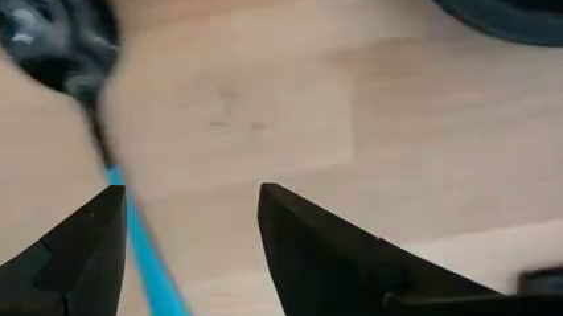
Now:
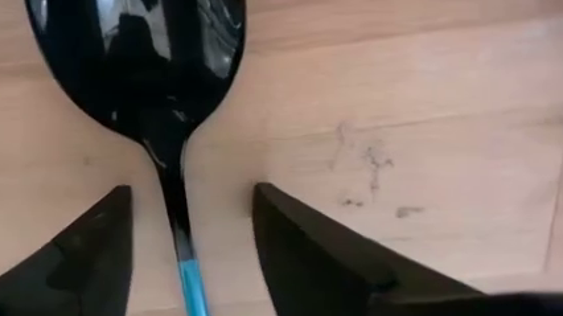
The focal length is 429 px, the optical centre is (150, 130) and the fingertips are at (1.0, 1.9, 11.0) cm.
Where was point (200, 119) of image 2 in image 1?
[104, 76]
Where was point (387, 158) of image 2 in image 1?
[236, 92]
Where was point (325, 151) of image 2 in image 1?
[194, 90]
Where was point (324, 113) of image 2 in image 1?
[189, 66]
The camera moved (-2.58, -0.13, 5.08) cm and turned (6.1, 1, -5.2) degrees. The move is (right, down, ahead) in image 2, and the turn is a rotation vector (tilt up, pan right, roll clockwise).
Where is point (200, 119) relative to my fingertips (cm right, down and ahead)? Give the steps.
Match in image 1: (104, 76)
Lens distortion: small
Corrected for the turn = (104, 76) rotated by (-6.1, -1, 5.2) degrees = (100, 118)
Shift in x = 100 - 200 = -100 px
Pixels from centre = 100 - 150 = -50 px
Depth = (focal length × move right - pixels from centre × move ahead) / shift = (429 × (-2.58) - (-50) × 5.08) / (-100) = (-1106.82 - (-254)) / (-100) = -852.82 / (-100) = 8.5 cm
Right of the camera = (x - centre x) × depth / focal length = (200 - 150) × 8.5 / 429 = 1.0 cm
Down from the camera = (y - centre y) × depth / focal length = (119 - 130) × 8.5 / 429 = -0.2 cm
Offset = (right, down, depth) - fingertips = (1.0, -0.2, 8.5) - (1.0, 1.9, 11.0) = (0.0, -2.1, -2.5) cm
Is that point where the fingertips would close? no
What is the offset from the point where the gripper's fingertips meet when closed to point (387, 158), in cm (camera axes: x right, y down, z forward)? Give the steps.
Match in image 1: (236, 92)
Lens distortion: small
Corrected for the turn = (236, 92) rotated by (-6.1, -1, 5.2) degrees = (229, 145)
Shift in x = 229 - 387 = -158 px
Pixels from centre = 229 - 150 = 79 px
Depth = (focal length × move right - pixels from centre × move ahead) / shift = (429 × (-2.58) - 79 × 5.08) / (-158) = (-1106.82 - 401.32) / (-158) = -1508.14 / (-158) = 9.5 cm
Right of the camera = (x - centre x) × depth / focal length = (387 - 150) × 9.5 / 429 = 5.2 cm
Down from the camera = (y - centre y) × depth / focal length = (158 - 130) × 9.5 / 429 = 0.6 cm
Offset = (right, down, depth) - fingertips = (5.2, 0.6, 9.5) - (1.0, 1.9, 11.0) = (4.2, -1.3, -1.5) cm
Is that point where the fingertips would close? maybe
